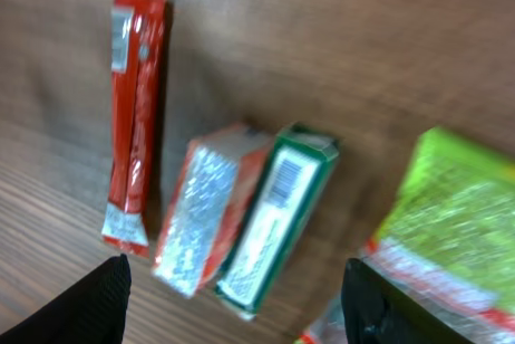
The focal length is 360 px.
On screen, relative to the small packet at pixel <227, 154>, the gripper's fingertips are lower.
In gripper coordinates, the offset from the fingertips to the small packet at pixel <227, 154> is 0.003 m to the left, 0.006 m up and 0.058 m forward.
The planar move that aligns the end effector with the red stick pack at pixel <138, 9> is 0.052 m to the left and 0.056 m up.
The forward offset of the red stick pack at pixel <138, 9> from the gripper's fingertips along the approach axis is 0.131 m.
